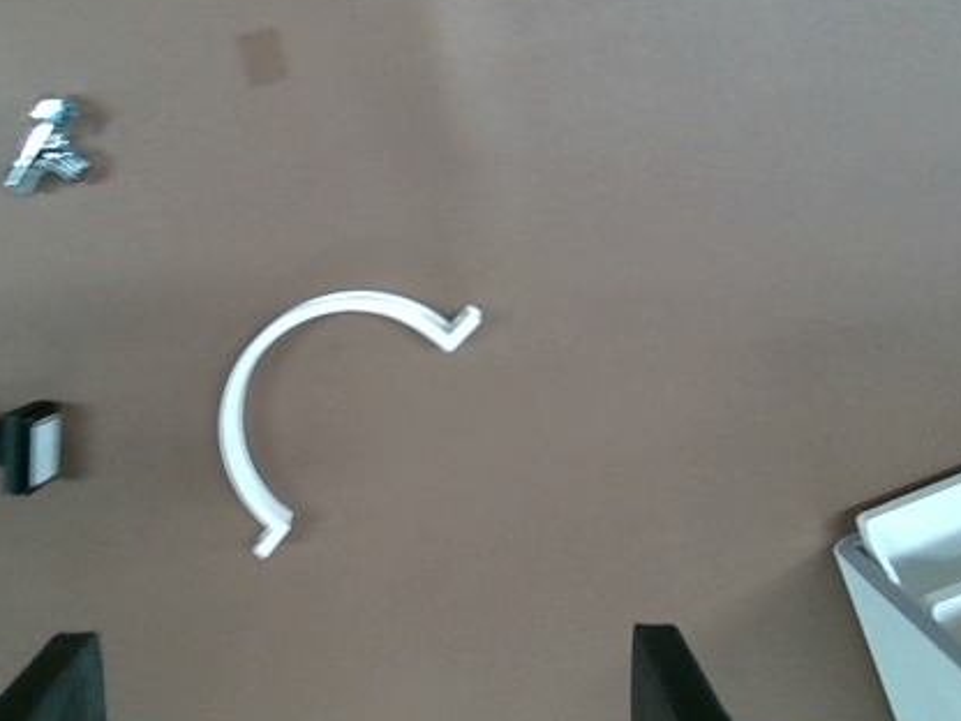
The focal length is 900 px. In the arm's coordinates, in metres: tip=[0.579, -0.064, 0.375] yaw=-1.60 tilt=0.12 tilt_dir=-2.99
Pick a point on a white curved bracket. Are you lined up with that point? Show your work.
White curved bracket: at (407, 310)
Spot straight below the gripper: (396, 283)
Error right in the picture ≈ 0.006 m
Error up in the picture ≈ -0.014 m
Picture right, in the arm's axes = (cos(yaw), sin(yaw)) = (cos(-1.60), sin(-1.60)) = (-0.029, -1.000)
Picture up, in the arm's axes = (-sin(yaw), cos(yaw)) = (1.000, -0.029)
Move = error right × picture right + error up × picture up = 0.006 × (-0.029, -1.000) + (-0.014) × (1.000, -0.029) = (-0.014, -0.006) m
Goal = tip + move = (0.579, -0.064) + (-0.014, -0.006) = (0.565, -0.070) m
Length of the move = √((-0.014)² + (-0.006)²) = 0.015 m
Lined up (within 0.02 m)? 0.015 < 0.02, so yes
